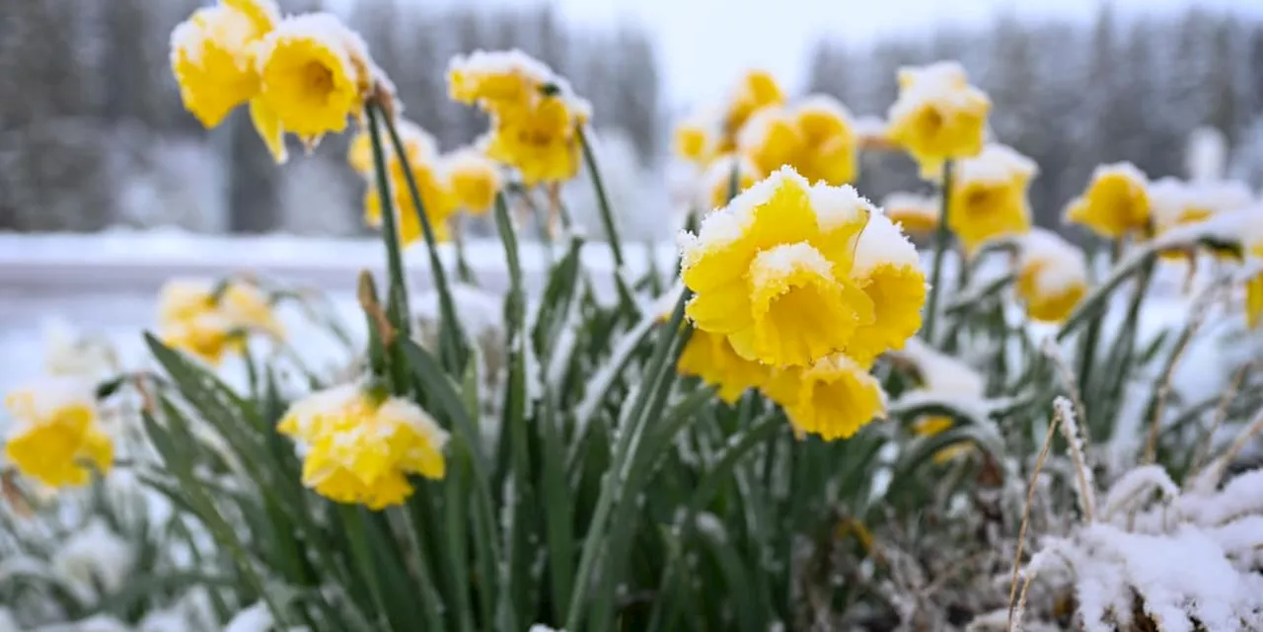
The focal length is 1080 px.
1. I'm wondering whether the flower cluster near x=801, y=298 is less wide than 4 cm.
No
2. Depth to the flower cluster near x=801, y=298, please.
Somewhere near 14.4 in.
